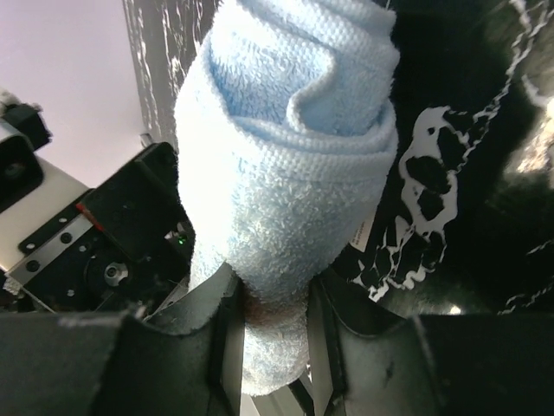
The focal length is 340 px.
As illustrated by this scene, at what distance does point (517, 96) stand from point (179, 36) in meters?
0.287

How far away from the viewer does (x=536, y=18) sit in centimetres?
7.5

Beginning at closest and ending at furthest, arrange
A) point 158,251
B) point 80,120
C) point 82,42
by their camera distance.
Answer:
1. point 158,251
2. point 82,42
3. point 80,120

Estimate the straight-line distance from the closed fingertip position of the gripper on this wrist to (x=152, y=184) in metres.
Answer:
0.105

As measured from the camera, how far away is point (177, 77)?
1.088 ft

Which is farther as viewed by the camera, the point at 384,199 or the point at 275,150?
the point at 384,199

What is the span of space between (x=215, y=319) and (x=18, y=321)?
1.78 inches

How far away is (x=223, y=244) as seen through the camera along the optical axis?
0.101 m

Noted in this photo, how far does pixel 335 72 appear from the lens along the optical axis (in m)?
0.076

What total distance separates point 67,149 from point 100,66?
0.158 meters

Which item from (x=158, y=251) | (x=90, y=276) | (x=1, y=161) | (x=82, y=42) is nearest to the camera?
(x=1, y=161)

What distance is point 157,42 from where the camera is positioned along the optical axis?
36.5 centimetres

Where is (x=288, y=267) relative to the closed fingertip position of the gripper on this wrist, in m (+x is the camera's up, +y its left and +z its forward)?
(0.003, -0.004, -0.049)

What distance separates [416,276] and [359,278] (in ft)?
0.114

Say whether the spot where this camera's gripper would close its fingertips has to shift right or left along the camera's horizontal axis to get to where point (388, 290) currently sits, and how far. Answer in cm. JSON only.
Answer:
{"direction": "right", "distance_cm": 4.7}

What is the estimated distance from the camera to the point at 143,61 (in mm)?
453

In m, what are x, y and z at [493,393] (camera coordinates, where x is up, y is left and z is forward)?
(-0.016, -0.019, 0.029)

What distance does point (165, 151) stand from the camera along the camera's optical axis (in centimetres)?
21.0

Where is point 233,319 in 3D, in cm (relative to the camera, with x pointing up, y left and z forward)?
(-2.8, 1.2, 8.9)

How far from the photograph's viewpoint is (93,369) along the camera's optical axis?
1.21 inches

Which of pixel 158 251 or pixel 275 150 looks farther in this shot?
pixel 158 251

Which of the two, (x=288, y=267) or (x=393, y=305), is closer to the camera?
(x=288, y=267)

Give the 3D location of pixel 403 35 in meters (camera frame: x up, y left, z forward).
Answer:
(0.055, -0.038, 0.105)

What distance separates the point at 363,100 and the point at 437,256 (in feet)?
0.206

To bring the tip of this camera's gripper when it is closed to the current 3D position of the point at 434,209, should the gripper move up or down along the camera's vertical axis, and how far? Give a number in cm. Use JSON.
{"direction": "up", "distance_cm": 2.0}

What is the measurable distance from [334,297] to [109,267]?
0.161 metres

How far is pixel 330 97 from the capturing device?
0.259 ft
